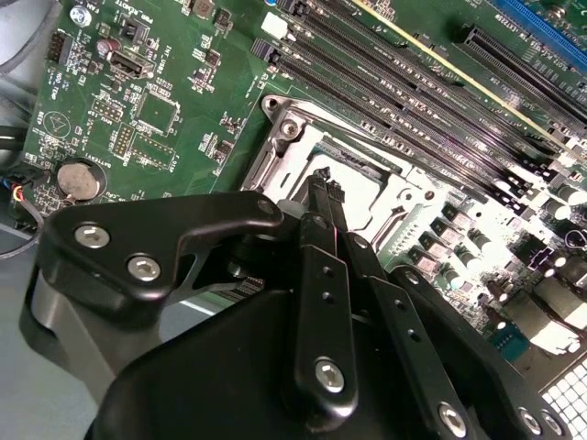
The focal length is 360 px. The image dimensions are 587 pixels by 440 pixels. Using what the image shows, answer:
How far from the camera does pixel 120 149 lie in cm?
17.7

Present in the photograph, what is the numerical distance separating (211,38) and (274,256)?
0.344 feet

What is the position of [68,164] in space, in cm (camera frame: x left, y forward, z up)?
(10.8, 17.3, 2.6)

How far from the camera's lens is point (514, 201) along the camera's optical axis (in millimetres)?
178

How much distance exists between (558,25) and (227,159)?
0.498ft

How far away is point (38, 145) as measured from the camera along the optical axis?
0.175 m

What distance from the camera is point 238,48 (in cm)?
15.9

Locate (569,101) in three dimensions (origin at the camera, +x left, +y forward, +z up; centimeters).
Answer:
(-12.6, 16.4, 5.3)

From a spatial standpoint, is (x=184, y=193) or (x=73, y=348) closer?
(x=73, y=348)

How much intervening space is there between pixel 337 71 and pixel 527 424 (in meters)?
0.142

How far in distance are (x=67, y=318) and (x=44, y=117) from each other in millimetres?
141

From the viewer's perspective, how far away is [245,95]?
0.549 ft

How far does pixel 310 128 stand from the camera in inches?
6.61

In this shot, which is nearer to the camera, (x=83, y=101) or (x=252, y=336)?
(x=252, y=336)

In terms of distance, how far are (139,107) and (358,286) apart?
0.132m

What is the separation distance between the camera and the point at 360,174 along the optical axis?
17.8cm

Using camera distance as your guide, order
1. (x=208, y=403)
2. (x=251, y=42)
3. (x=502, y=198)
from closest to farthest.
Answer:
(x=208, y=403)
(x=251, y=42)
(x=502, y=198)

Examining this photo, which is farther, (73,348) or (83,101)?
(83,101)

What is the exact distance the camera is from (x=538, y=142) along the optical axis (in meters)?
0.175

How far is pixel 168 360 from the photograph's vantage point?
6.1 centimetres

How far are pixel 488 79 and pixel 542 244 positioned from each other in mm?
96

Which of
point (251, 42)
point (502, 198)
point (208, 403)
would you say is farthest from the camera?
point (502, 198)

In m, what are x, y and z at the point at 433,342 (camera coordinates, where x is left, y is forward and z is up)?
(-0.039, 0.101, -0.035)
